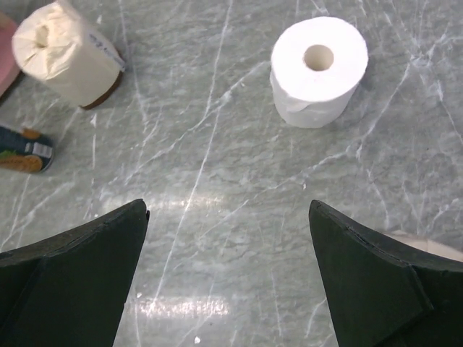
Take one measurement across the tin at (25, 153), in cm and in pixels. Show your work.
True size ≈ 6.8 cm
Edge pixels: (23, 171), (28, 130)
Apparent size = √((28 - 23)² + (171 - 130)²) = 41 px
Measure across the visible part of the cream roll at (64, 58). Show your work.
True size ≈ 11.0 cm
Edge pixels: (42, 82), (95, 28)
Apparent size = √((95 - 42)² + (82 - 28)²) = 76 px
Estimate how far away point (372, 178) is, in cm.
39.6
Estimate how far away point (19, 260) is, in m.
0.069
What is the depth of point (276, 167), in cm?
42.1
